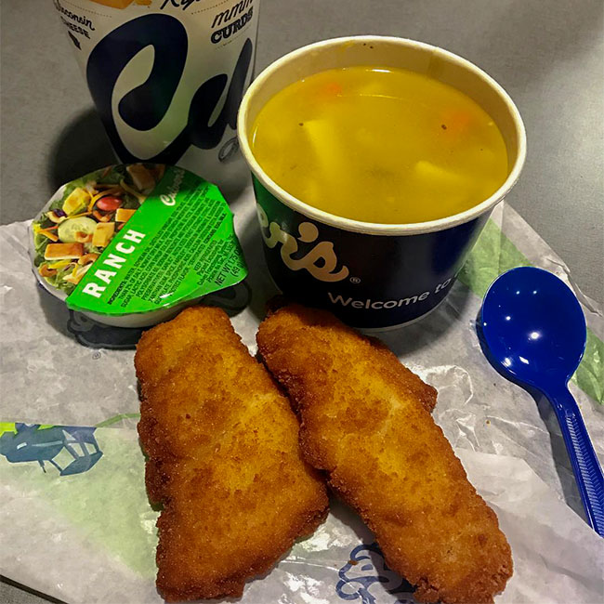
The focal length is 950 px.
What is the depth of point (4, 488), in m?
0.321
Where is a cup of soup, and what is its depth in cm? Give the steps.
Position in the image: (374, 172)
Edges: (338, 314), (411, 41)
Size in the image = √((411 − 338)² + (314 − 41)²) = 283 px
Physical size ≈ 9.8 cm
Distance = focal length × physical size / size in the image = 950 × 9.8 / 283 = 32.9 cm
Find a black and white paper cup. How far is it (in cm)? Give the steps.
Position in the image: (366, 248)
Edges: (349, 323), (402, 39)
Size in the image = √((402 − 349)² + (323 − 39)²) = 289 px
Physical size ≈ 10.0 cm
Distance = focal length × physical size / size in the image = 950 × 10.0 / 289 = 32.9 cm
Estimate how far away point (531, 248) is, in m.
0.384
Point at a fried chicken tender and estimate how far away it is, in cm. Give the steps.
Position in the image: (218, 457)
Edges: (193, 309), (241, 594)
Size in the image = √((241 − 193)² + (594 − 309)²) = 289 px
Physical size ≈ 9.4 cm
Distance = focal length × physical size / size in the image = 950 × 9.4 / 289 = 30.9 cm
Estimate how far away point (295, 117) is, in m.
0.337
